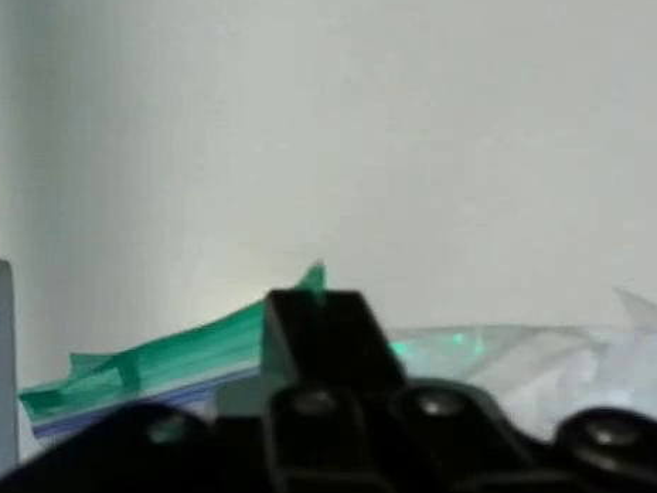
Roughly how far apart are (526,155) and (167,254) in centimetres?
14.7

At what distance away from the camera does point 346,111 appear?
0.42 meters

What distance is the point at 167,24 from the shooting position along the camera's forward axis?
1.313ft

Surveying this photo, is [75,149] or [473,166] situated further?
[473,166]

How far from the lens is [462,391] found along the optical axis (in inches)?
5.37

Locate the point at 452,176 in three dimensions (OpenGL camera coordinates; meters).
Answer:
(0.047, 0.028, -0.432)

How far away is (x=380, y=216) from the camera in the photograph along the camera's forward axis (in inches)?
16.95

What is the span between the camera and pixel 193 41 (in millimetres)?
403

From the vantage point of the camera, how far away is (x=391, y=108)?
0.42 metres

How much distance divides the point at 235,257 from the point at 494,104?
118 millimetres

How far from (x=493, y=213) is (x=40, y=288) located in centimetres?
18.6

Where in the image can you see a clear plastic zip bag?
(567, 369)

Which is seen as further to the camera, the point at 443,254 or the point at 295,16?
the point at 443,254

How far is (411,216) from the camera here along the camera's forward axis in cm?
43.3

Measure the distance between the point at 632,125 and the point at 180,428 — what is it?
0.35 m

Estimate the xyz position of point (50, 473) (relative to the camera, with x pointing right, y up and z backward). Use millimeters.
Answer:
(-30, -25, -109)

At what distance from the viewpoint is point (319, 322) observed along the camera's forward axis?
0.16 m
